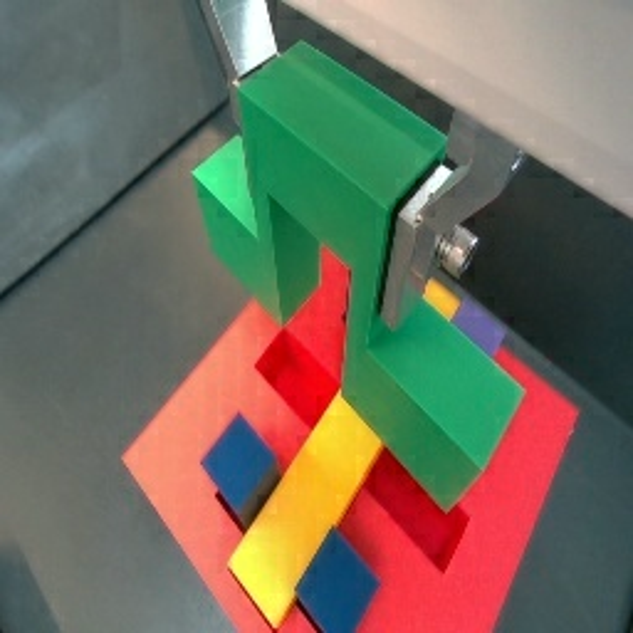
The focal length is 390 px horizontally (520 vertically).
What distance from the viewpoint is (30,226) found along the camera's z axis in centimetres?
38.4

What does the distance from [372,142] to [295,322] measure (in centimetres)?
19.6

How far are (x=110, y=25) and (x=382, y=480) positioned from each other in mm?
436

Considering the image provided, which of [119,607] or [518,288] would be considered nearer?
[119,607]

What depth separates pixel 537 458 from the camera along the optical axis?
0.853 feet

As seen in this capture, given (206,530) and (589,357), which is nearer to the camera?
(206,530)

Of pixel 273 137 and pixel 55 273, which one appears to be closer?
pixel 273 137

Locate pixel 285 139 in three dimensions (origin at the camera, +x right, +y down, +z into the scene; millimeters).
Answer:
(-8, -42, 122)

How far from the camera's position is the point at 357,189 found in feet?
0.351

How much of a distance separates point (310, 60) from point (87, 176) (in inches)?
14.42

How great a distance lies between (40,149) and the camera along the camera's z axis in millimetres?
384

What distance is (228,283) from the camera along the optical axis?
38.3cm

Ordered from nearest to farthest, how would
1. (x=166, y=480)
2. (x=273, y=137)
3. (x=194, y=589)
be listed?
(x=273, y=137) < (x=166, y=480) < (x=194, y=589)

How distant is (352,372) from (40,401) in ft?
1.011

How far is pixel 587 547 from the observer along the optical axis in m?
0.288

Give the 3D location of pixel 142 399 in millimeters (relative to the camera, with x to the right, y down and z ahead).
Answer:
(-146, 55, 336)

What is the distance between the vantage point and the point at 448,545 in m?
0.260

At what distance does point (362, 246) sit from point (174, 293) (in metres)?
0.301

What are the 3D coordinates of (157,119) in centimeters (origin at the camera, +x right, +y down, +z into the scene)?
(-17.6, -17.0, 44.1)

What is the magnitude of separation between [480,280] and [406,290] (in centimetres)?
27.6

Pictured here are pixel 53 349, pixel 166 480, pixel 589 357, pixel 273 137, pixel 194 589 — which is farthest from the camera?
pixel 53 349

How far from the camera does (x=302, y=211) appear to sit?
0.135 m

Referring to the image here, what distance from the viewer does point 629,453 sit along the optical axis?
0.315 meters
